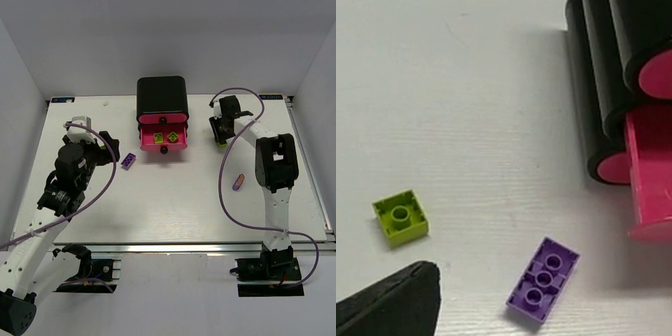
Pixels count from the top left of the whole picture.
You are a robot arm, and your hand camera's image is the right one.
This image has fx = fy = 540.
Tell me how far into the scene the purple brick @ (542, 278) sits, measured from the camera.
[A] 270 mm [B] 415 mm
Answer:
B
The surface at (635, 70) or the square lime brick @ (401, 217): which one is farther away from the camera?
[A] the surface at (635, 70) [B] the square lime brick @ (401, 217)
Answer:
B
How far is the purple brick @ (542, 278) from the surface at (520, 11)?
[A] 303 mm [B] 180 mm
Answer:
A
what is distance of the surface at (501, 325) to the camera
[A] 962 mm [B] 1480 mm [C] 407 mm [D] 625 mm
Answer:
C
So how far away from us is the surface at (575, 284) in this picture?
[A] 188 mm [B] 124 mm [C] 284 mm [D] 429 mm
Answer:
D
